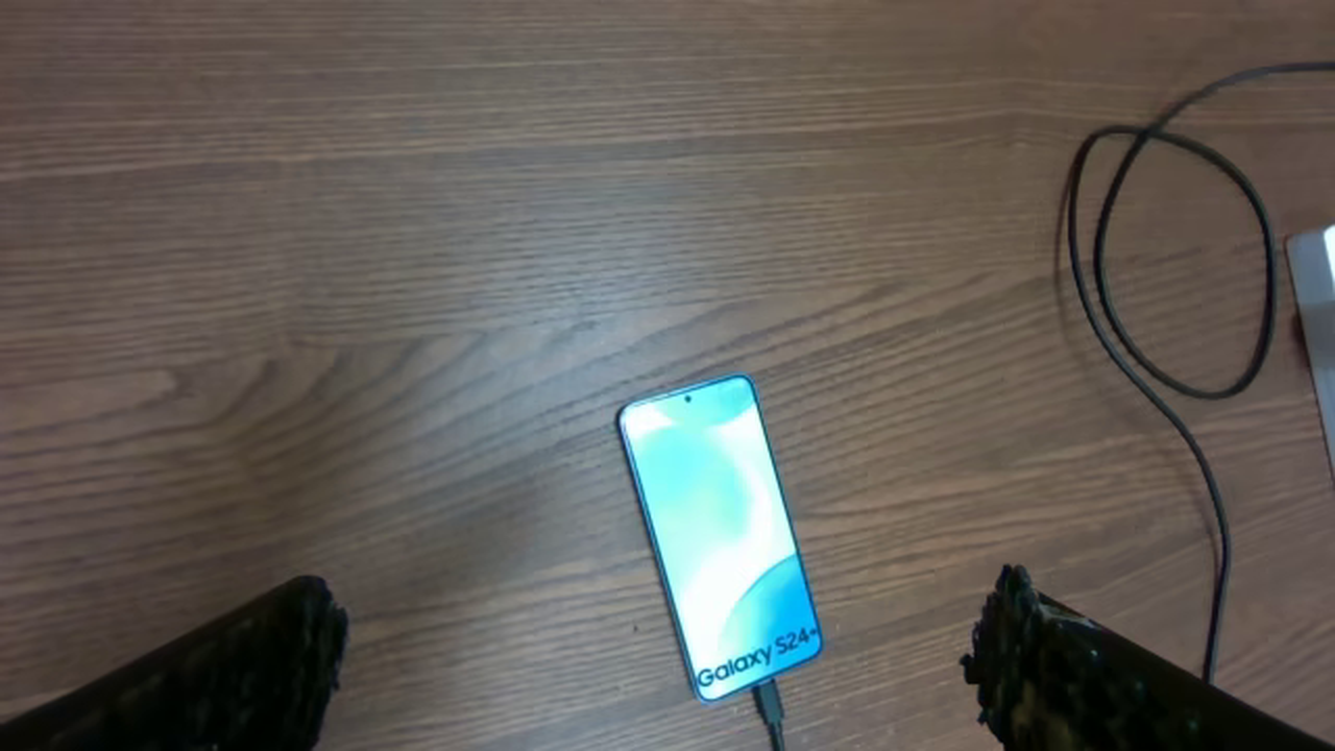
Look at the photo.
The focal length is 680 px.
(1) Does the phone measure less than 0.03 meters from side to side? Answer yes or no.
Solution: no
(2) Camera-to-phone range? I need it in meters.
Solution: 0.352
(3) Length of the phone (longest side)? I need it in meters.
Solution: 0.159
